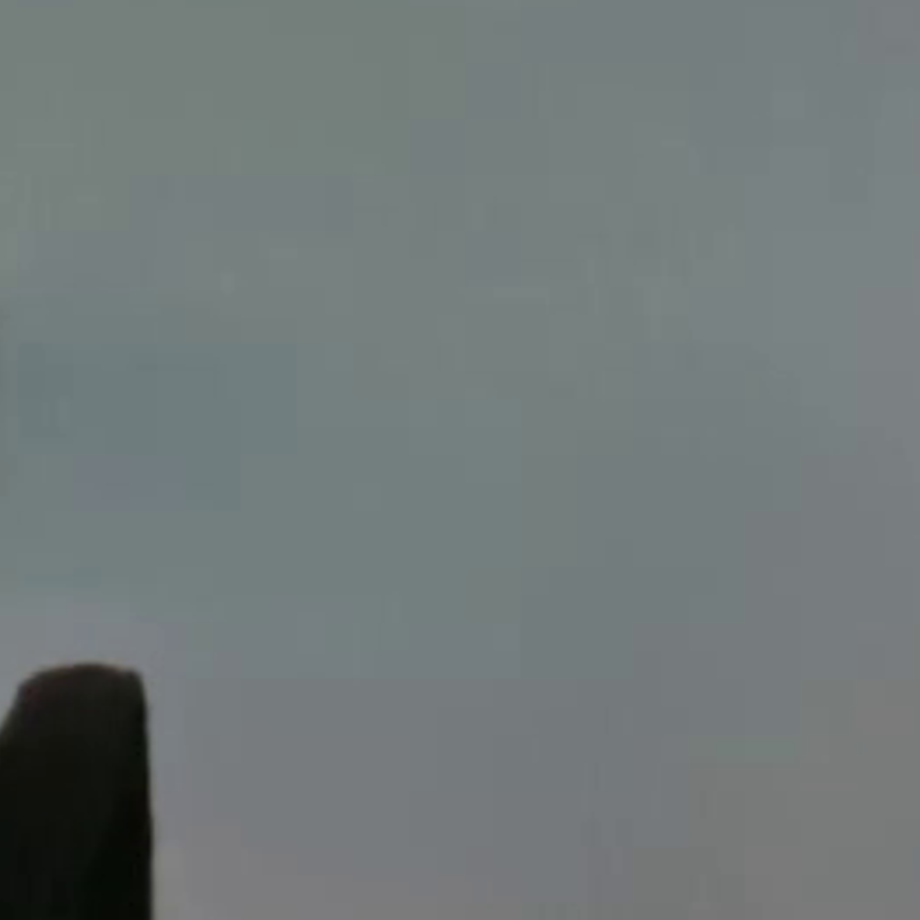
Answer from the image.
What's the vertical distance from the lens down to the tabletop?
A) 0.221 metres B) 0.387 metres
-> B) 0.387 metres
